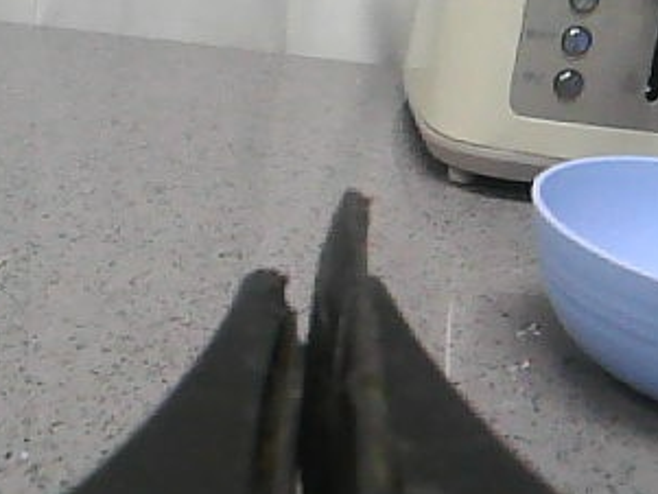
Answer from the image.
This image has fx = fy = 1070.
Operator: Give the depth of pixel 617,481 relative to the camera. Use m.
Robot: 0.319 metres
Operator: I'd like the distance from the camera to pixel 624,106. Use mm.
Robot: 500 millimetres
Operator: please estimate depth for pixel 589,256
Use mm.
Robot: 329 millimetres
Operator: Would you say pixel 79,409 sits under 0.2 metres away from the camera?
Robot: No
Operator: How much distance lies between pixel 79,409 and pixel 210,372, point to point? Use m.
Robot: 0.233 metres
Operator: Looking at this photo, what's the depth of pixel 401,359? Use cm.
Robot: 10.1 centimetres
